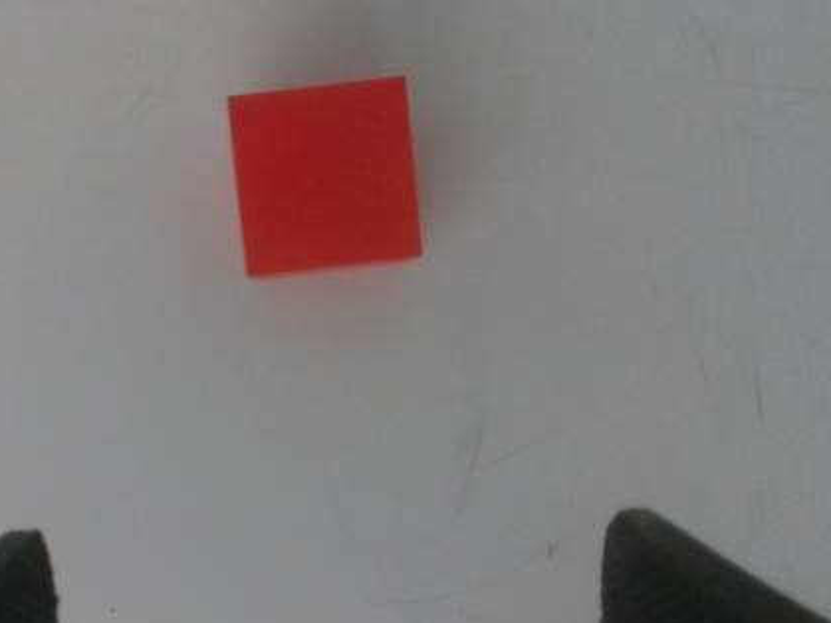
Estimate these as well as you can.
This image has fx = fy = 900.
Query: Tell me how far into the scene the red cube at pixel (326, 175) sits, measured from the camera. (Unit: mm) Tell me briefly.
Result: 242mm, roughly.
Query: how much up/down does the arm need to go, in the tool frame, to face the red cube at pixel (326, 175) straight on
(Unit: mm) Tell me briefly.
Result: Should be 31mm up.
